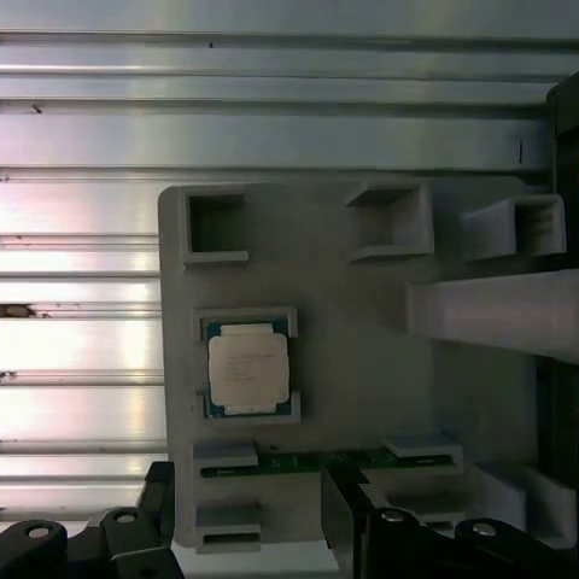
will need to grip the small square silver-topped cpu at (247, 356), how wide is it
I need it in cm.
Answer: 4.2
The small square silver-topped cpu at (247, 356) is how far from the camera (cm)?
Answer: 25.8
